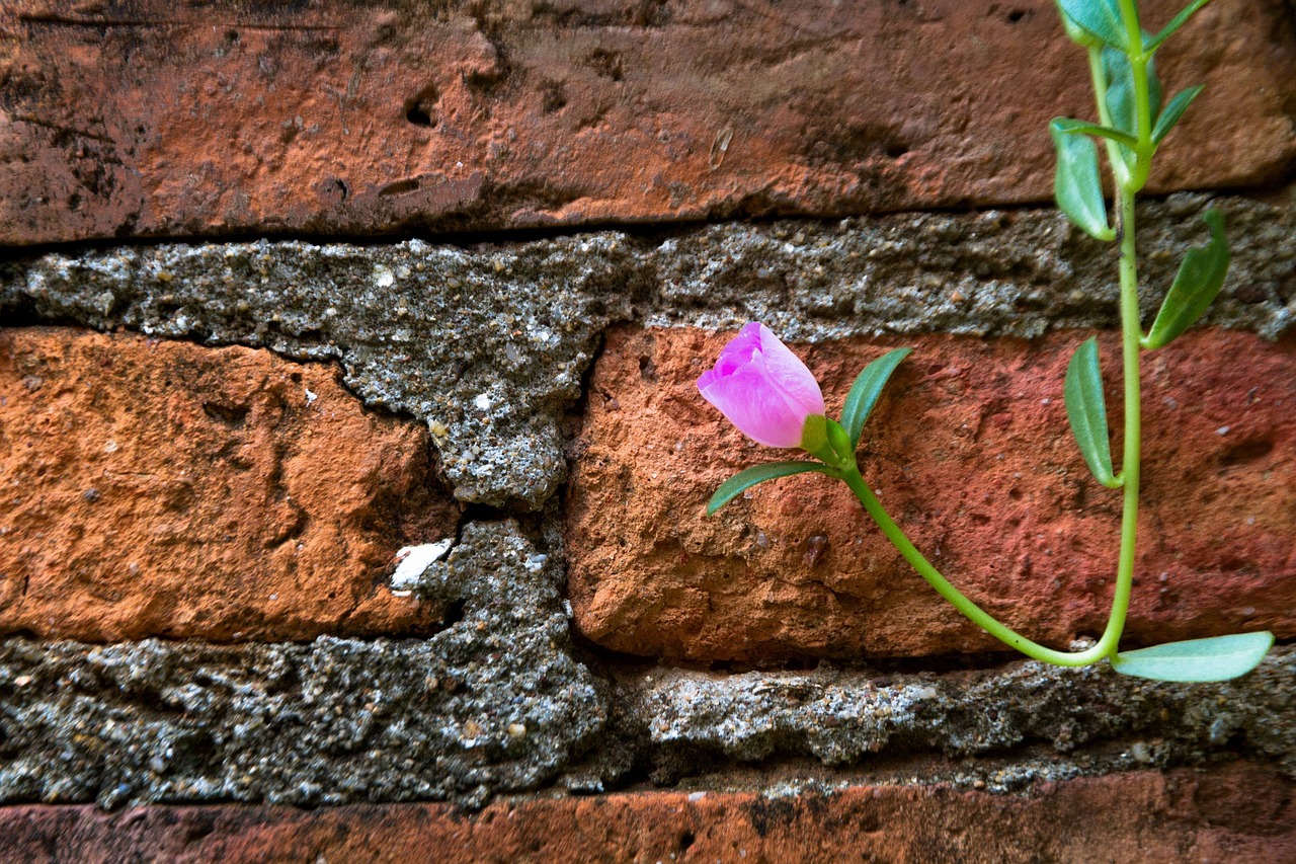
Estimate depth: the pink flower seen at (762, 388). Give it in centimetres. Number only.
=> 15.2
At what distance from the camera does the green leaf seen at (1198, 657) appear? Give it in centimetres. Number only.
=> 14.8
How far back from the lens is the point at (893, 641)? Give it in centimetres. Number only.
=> 17.4
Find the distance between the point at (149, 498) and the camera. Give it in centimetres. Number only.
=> 17.5
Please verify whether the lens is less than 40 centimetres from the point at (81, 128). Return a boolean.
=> True
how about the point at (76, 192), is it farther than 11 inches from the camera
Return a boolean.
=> False
